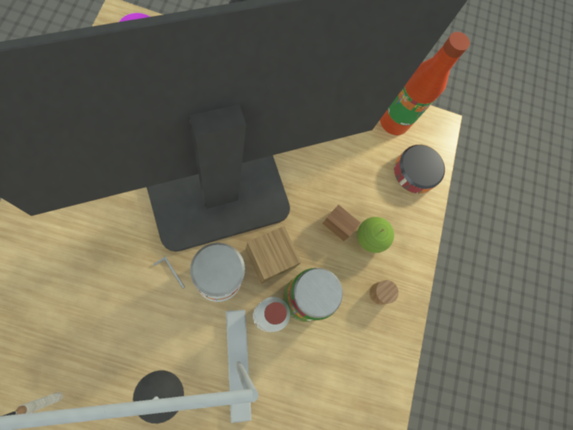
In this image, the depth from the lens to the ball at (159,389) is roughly 35cm.
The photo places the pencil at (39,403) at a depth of 37cm.
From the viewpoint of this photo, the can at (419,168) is 74cm away.
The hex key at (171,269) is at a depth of 67cm.
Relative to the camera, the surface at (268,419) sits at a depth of 63cm.
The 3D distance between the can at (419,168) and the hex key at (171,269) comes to 46cm.
